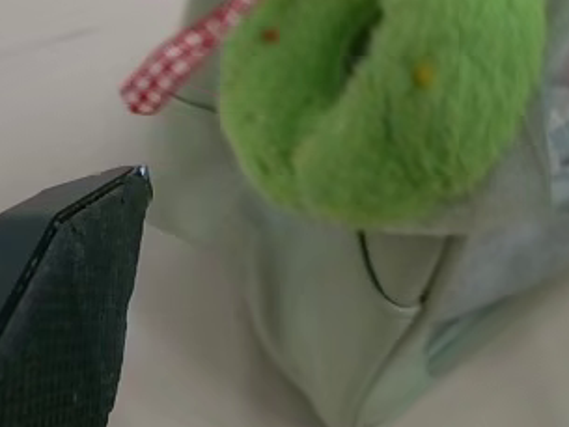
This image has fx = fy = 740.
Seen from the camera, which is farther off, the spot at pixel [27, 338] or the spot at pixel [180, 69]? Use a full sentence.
From the camera's viewpoint, the farther of the spot at pixel [27, 338] and the spot at pixel [180, 69] is the spot at pixel [180, 69].
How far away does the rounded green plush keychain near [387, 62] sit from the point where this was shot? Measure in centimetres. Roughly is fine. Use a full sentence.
The range from the camera to the rounded green plush keychain near [387, 62] is 11 centimetres.
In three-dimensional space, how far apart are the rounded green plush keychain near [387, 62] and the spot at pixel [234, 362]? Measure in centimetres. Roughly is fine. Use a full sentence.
The segment joining the rounded green plush keychain near [387, 62] and the spot at pixel [234, 362] has a length of 12 centimetres.
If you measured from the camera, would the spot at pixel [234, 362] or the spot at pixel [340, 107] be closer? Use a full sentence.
Between the spot at pixel [234, 362] and the spot at pixel [340, 107], the one closer to the camera is the spot at pixel [340, 107].
